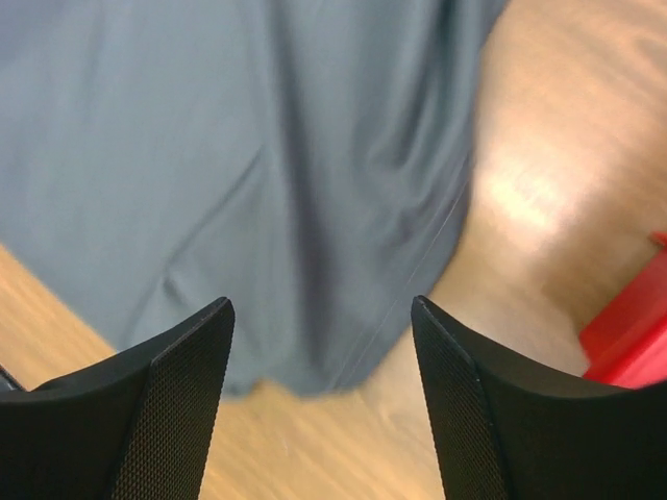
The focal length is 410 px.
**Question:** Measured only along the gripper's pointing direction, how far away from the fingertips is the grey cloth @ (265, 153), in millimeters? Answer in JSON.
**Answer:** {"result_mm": 104}

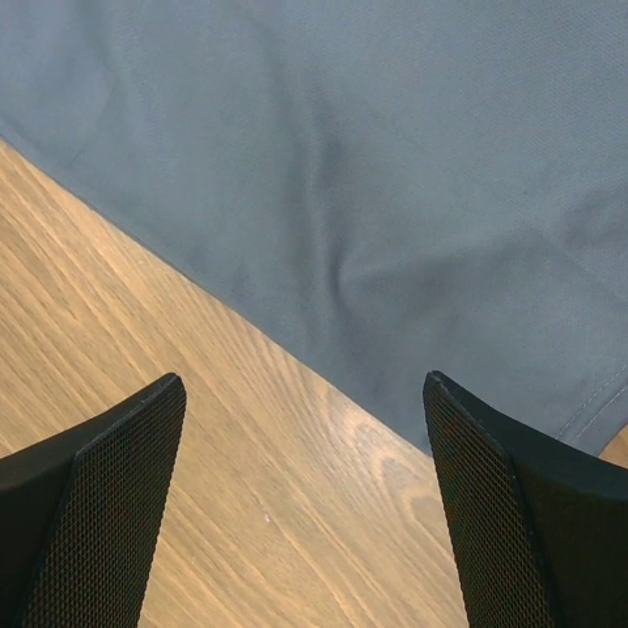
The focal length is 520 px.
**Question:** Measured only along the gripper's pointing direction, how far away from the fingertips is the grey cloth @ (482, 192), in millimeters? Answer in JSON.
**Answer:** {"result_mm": 87}

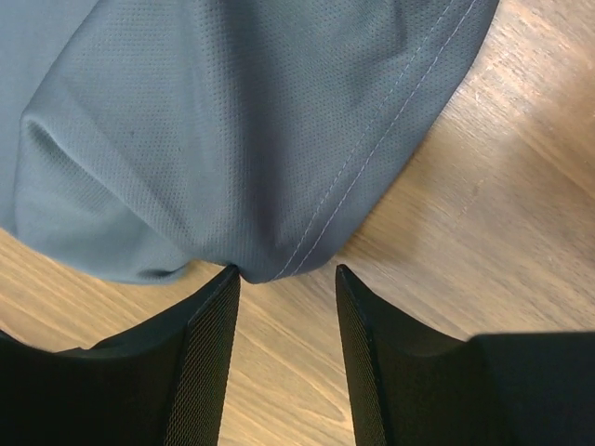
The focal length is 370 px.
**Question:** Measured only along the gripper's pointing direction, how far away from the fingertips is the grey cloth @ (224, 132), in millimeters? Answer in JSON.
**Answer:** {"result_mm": 18}

